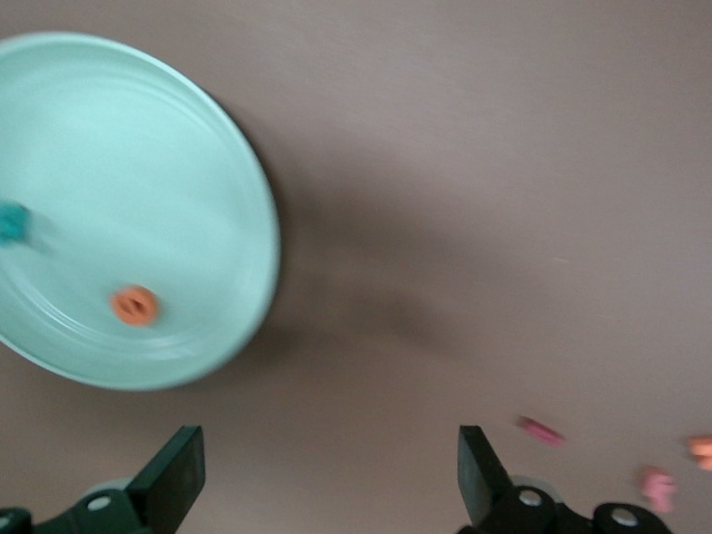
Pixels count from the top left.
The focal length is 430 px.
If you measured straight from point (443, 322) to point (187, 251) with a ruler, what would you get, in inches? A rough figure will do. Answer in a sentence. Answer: The vector from point (443, 322) to point (187, 251) has a length of 6 inches.
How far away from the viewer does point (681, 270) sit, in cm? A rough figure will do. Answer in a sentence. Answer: Point (681, 270) appears at a camera distance of 26 centimetres.
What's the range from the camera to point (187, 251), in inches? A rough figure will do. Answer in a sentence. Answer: From the lens, point (187, 251) is about 10 inches away.
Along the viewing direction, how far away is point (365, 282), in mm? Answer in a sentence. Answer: From the lens, point (365, 282) is about 268 millimetres away.
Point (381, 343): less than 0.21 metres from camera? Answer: No
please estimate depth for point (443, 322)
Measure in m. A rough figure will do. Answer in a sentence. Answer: The camera is separated from point (443, 322) by 0.27 metres.
